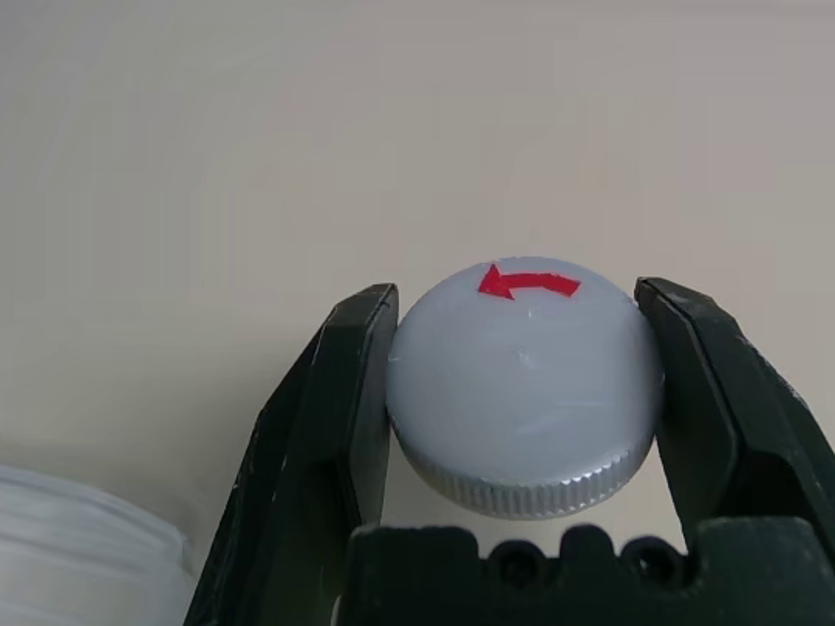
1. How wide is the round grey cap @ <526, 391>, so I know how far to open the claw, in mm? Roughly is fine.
I'd say 48mm.
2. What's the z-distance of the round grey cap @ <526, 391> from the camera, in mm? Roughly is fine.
That's 101mm.
